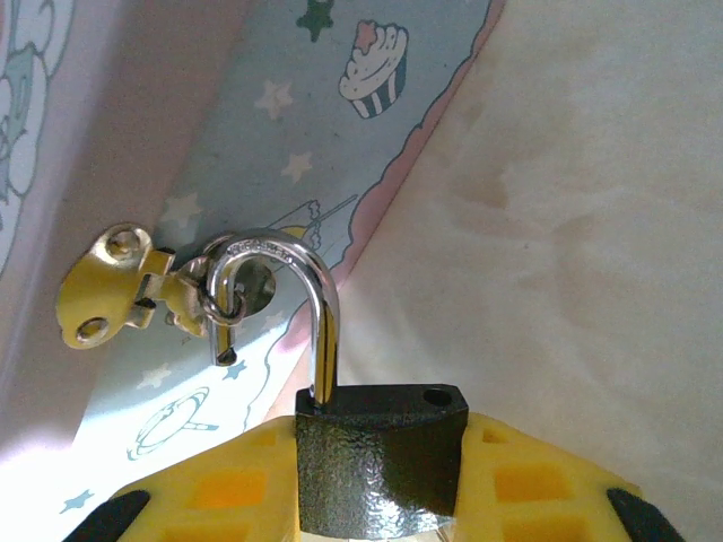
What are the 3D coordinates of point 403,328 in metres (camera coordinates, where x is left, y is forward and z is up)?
(-0.011, 0.113, -0.013)

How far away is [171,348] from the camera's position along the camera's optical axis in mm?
93

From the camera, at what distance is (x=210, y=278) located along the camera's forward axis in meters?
0.080

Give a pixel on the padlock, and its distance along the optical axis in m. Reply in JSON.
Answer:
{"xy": [380, 443], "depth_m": 0.078}

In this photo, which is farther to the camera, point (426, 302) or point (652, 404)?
point (426, 302)

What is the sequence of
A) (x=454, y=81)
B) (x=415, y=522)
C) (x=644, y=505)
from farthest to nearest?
(x=454, y=81) → (x=415, y=522) → (x=644, y=505)

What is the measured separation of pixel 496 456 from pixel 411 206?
0.062 m

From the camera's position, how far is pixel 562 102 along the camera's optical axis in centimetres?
9.3

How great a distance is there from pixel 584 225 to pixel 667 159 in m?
0.018

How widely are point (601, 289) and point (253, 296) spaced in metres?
0.072

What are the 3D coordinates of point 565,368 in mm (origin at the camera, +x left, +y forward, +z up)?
(-42, 91, -19)

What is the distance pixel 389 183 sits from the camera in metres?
0.110

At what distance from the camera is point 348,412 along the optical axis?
0.260ft

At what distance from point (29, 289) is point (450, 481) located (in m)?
0.066

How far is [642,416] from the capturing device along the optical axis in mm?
84

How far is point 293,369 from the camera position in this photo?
0.138 meters

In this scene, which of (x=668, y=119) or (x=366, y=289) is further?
(x=366, y=289)

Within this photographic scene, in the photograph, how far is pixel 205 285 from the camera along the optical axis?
3.21 inches
